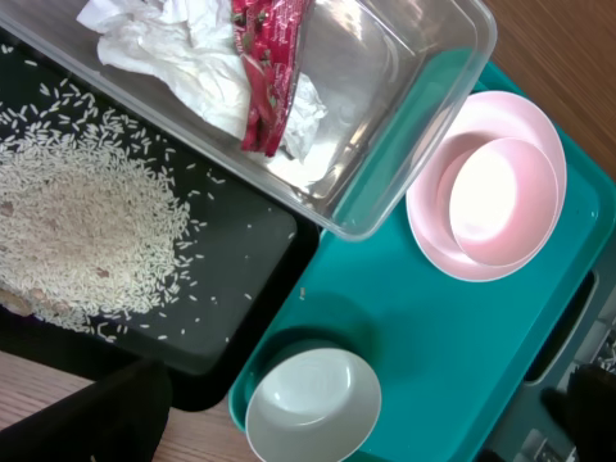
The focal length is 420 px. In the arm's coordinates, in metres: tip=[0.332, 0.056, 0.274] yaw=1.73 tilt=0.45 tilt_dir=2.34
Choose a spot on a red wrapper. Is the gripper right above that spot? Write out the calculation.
Red wrapper: pixel (268, 19)
Spot straight below the gripper: (248, 207)
Gap right in the picture ≈ 0.016 m
Gap up in the picture ≈ 0.137 m
Picture right, in the arm's axes = (cos(yaw), sin(yaw)) = (cos(1.73), sin(1.73)) = (-0.159, 0.987)
Picture up, in the arm's axes = (-sin(yaw), cos(yaw)) = (-0.987, -0.159)
Move = gap right · picture right + gap up · picture up = 0.016 · (-0.159, 0.987) + 0.137 · (-0.987, -0.159) = (-0.138, -0.006) m
New position = tip + move = (0.332, 0.056) + (-0.138, -0.006) = (0.194, 0.050) m
Length of the move = √((-0.138)² + (-0.006)²) = 0.138 m
Lined up (within 0.02 m)? 0.138 ≥ 0.02, so no
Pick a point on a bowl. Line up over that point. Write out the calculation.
Bowl: pixel (504, 209)
Spot straight below the gripper: (248, 207)
Gap right in the picture ≈ 0.258 m
Gap up in the picture ≈ -0.012 m
Picture right, in the arm's axes = (cos(yaw), sin(yaw)) = (cos(1.73), sin(1.73)) = (-0.159, 0.987)
Picture up, in the arm's axes = (-sin(yaw), cos(yaw)) = (-0.987, -0.159)
Move = gap right · picture right + gap up · picture up = 0.258 · (-0.159, 0.987) + (-0.012) · (-0.987, -0.159) = (-0.029, 0.257) m
New position = tip + move = (0.332, 0.056) + (-0.029, 0.257) = (0.303, 0.313) m
Length of the move = √((-0.029)² + 0.257²) = 0.259 m
Lined up before the move (within 0.02 m)? 0.259 ≥ 0.02, so no
